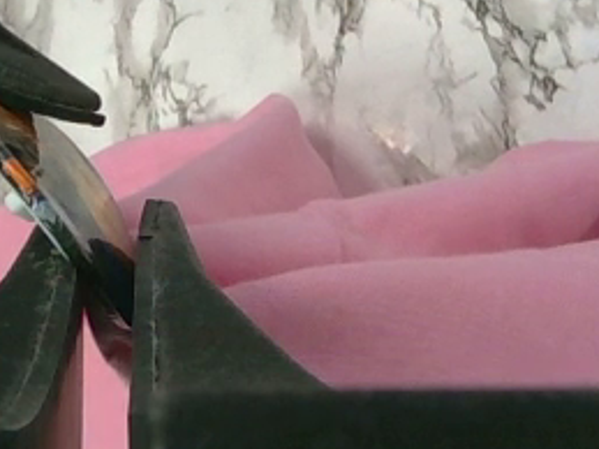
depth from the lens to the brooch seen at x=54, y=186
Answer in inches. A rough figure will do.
about 5 in
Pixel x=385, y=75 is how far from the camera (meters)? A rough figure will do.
about 0.37 m
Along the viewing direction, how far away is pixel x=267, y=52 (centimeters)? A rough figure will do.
about 41 cm
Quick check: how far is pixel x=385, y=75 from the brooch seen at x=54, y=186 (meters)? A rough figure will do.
about 0.26 m
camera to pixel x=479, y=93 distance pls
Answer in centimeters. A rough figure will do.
about 35 cm
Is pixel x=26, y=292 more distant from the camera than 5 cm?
yes
